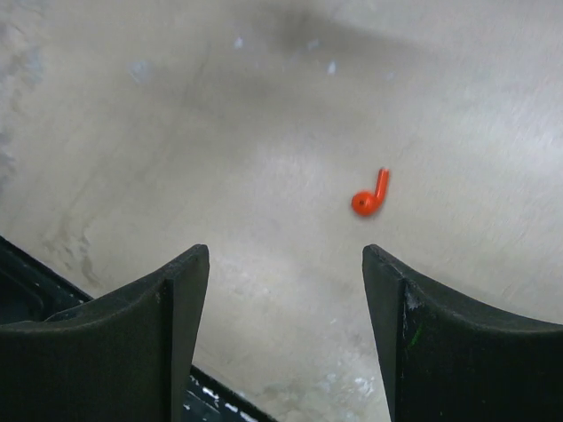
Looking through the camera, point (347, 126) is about 8.9 inches away.
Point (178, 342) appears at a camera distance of 4.2 inches.
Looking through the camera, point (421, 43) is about 8.5 inches away.
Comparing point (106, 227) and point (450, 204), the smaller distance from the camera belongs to point (450, 204).
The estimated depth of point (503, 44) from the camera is 8.0 inches.
